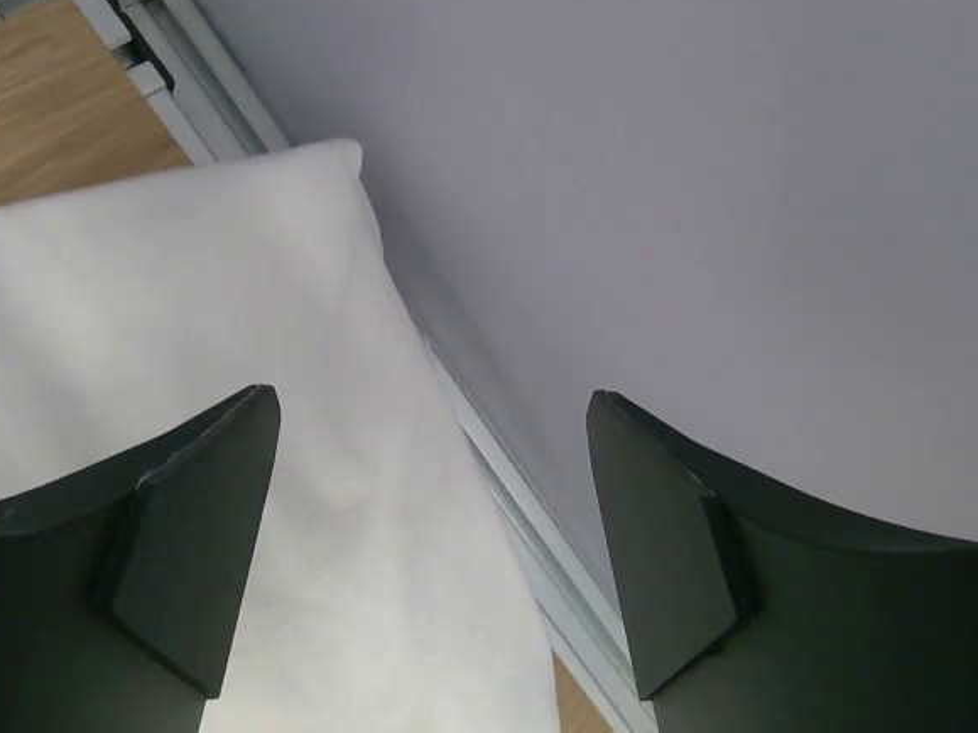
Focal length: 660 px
Q1. Quick one: fingertip distance to the cloth @ x=75, y=323? Tell me briefly.
A1. About 108 millimeters from the cloth @ x=75, y=323.

